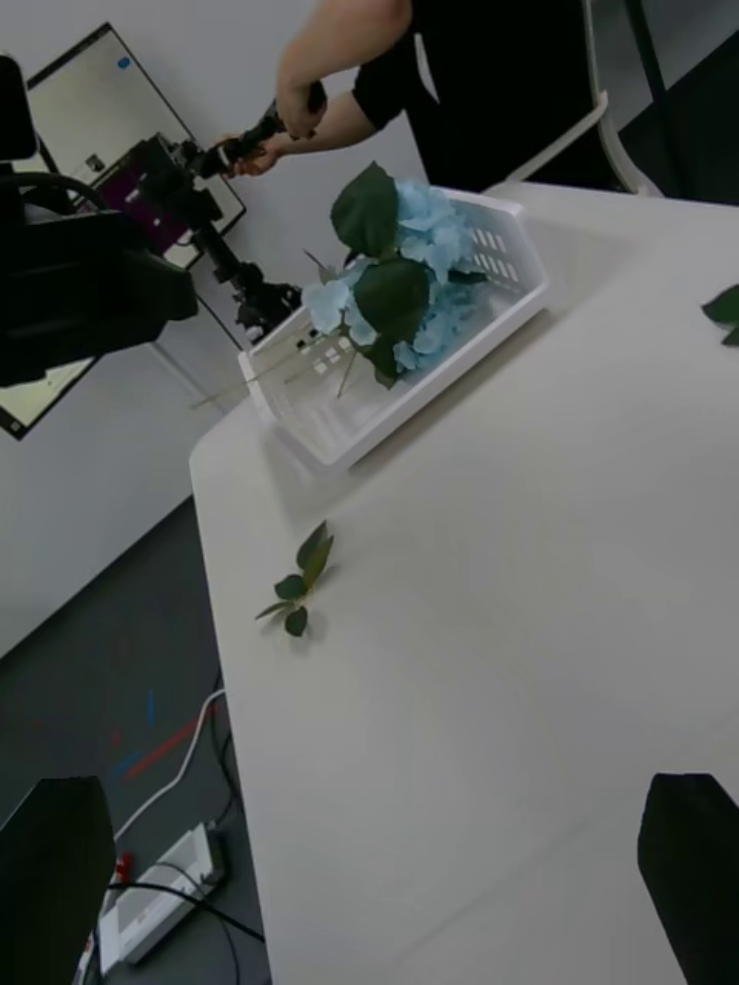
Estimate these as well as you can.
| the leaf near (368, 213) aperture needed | 8.4 cm |
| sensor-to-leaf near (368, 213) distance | 69.6 cm |
